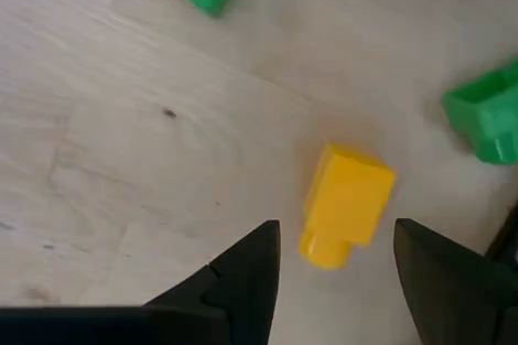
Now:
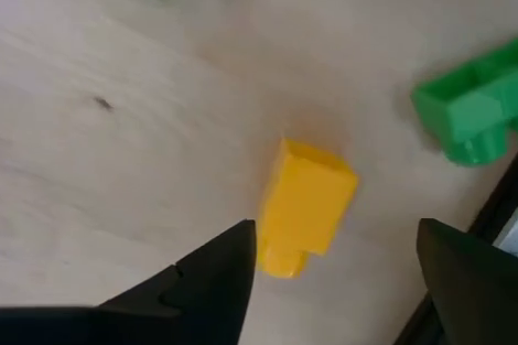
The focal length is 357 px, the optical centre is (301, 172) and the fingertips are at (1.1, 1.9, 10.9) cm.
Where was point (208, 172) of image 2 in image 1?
[259, 174]
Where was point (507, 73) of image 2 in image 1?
out of view
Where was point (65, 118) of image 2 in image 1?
[137, 127]
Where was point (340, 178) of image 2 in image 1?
[378, 176]
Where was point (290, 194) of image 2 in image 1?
[335, 189]
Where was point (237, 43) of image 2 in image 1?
[287, 59]
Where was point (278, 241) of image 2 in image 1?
[323, 233]
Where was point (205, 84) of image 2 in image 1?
[259, 96]
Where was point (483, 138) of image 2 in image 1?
[511, 137]
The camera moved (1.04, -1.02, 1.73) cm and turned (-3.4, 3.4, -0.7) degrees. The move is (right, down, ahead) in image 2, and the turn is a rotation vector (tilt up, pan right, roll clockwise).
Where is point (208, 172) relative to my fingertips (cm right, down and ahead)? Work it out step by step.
In image 1: (259, 174)
Lens distortion: small
Without the rotation = (259, 174) rotated by (3.4, -3.4, 0.7) degrees = (237, 152)
Parallax in x = 237 - 208 = 29 px
Pixels from centre = 237 - 301 = -64 px
Depth = (focal length × move right - pixels from centre × move ahead) / parallax = (357 × 1.04 - (-64) × 1.73) / 29 = (371.28 - (-110.72)) / 29 = 482 / 29 = 16.6 cm
Right of the camera = (x - centre x) × depth / focal length = (208 - 301) × 16.6 / 357 = -4.3 cm
Down from the camera = (y - centre y) × depth / focal length = (172 - 172) × 16.6 / 357 = 0.0 cm
From the fingertips = (right, down, depth) - fingertips = (-4.3, 0.0, 16.6) - (1.1, 1.9, 10.9) = (-5.4, -1.9, 5.7) cm
Would closing now pinch that exact spot? no
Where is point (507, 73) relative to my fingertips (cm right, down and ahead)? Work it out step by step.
In image 1: out of view, so can't triangulate
Depth ≈ 13.5 cm
Right of the camera = (x - centre x) × depth / focal length = (507 - 301) × 13.5 / 357 = 7.8 cm
Down from the camera = (y - centre y) × depth / focal length = (73 - 172) × 13.5 / 357 = -3.7 cm
From the fingertips = (right, down, depth) - fingertips = (7.8, -3.7, 13.5) - (1.1, 1.9, 10.9) = (6.7, -5.6, 2.6) cm
Would closing now pinch that exact spot? no
